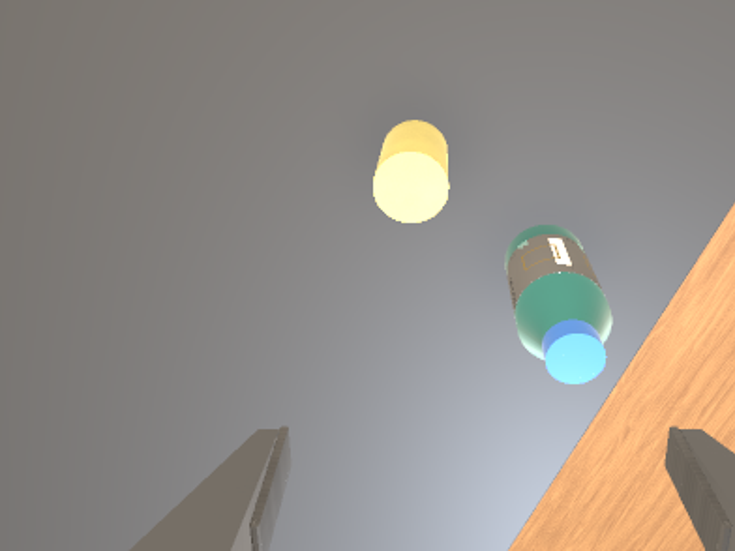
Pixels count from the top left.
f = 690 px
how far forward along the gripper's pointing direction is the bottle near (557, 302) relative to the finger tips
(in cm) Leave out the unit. 20.6
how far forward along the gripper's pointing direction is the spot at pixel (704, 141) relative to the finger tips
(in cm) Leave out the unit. 28.8
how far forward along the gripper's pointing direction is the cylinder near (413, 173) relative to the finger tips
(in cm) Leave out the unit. 22.7
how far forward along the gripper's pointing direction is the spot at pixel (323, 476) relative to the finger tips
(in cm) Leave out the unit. 30.6
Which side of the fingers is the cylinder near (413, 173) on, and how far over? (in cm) 1.7 left
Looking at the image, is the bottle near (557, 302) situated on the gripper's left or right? right
